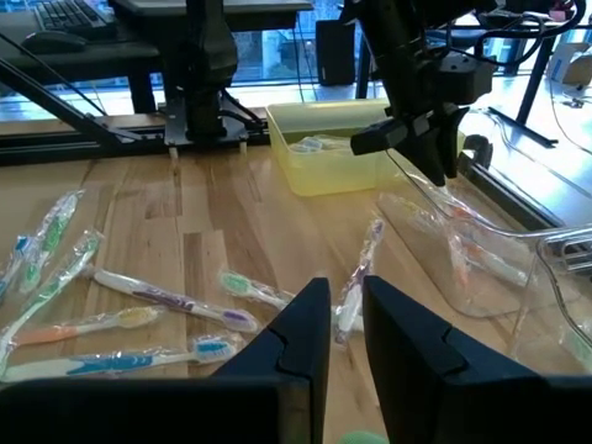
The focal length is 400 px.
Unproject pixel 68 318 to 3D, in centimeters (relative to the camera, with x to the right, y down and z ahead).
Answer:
(-19.7, 8.4, 35.3)

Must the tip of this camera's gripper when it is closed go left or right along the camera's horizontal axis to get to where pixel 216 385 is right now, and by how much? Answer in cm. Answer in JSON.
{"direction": "left", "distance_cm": 2.2}

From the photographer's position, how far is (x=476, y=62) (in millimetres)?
365

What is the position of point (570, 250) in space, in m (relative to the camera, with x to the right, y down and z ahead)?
(0.242, 0.026, 0.340)

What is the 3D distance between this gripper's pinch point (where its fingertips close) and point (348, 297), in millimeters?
263

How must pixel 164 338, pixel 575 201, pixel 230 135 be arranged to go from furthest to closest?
pixel 575 201, pixel 230 135, pixel 164 338

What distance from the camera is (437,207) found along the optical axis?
46.3 cm

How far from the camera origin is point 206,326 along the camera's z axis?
34.9cm

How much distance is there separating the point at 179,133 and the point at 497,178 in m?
0.476

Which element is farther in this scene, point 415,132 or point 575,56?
point 575,56

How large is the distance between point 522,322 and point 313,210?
0.259m

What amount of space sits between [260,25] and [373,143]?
81.2cm

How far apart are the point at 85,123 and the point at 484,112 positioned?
10.733 feet

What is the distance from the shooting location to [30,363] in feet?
1.039

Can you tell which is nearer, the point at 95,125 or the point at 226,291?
the point at 226,291

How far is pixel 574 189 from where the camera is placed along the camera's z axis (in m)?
2.197

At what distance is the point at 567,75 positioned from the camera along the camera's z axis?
11.568ft

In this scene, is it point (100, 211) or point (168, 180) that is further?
point (168, 180)

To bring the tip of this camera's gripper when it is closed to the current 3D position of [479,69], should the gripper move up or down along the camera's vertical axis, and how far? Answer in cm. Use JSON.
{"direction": "up", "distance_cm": 15.9}

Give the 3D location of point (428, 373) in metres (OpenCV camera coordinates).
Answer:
(0.020, 0.023, 0.060)

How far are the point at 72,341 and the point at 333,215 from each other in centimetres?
30.0

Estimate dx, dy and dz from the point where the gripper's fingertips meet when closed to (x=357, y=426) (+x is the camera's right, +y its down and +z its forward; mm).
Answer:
(27, 125, 168)

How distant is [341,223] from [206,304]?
19.0cm

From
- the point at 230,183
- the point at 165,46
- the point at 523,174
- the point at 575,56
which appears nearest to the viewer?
the point at 230,183

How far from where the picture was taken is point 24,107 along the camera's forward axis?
9.841ft

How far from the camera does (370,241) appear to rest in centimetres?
45.0

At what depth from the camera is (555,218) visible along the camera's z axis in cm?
46.3
